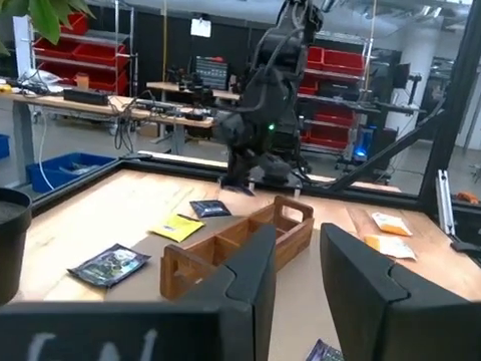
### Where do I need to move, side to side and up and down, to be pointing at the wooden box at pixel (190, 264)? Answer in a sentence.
The gripper is lined up with the wooden box at pixel (190, 264) once it moves 3.7 in left and 5.4 in down.

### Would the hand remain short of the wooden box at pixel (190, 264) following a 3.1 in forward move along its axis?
Yes

